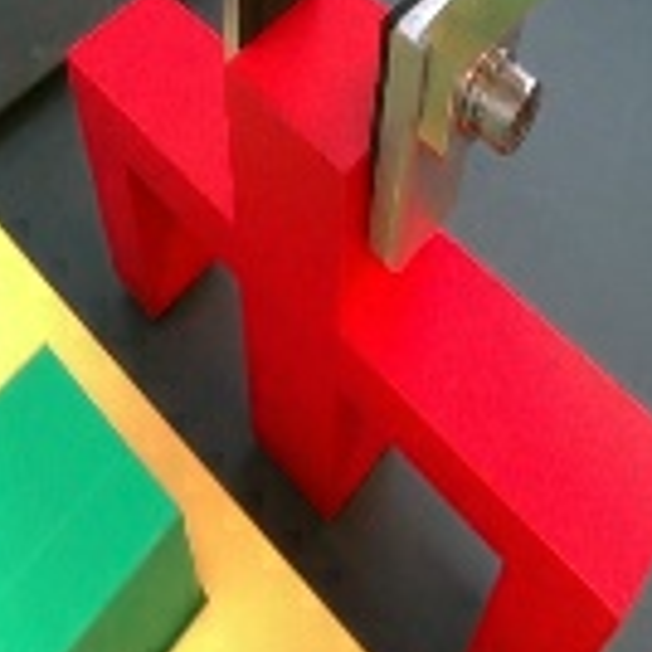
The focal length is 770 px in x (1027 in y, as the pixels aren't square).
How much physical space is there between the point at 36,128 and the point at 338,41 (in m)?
0.179

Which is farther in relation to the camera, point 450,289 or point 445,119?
point 450,289

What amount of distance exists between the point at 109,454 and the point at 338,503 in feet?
0.290

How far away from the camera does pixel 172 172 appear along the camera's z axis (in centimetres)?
16.9

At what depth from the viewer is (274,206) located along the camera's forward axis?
0.144m

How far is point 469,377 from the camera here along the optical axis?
143 mm

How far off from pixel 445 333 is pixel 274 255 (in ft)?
0.116

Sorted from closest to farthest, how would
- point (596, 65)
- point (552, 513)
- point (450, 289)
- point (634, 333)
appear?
point (552, 513) < point (450, 289) < point (634, 333) < point (596, 65)

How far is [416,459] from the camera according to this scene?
14.9 centimetres

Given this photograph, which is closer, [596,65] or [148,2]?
[148,2]

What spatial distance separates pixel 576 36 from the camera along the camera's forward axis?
303 mm

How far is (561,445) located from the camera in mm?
138

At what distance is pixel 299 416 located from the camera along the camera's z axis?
18.2 centimetres

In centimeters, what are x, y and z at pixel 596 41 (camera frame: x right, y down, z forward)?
(10.5, -8.4, 30.1)

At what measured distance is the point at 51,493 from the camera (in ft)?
0.398

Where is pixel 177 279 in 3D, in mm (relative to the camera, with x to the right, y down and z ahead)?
(-45, -11, 229)

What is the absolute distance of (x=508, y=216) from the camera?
0.259m

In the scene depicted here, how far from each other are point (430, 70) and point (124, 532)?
0.070 m

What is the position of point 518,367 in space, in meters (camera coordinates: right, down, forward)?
(0.036, 0.006, 0.145)

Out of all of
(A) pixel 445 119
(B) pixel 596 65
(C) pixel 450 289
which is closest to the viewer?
(A) pixel 445 119

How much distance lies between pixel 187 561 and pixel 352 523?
0.083m

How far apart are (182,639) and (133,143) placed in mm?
87

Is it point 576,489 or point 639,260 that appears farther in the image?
point 639,260
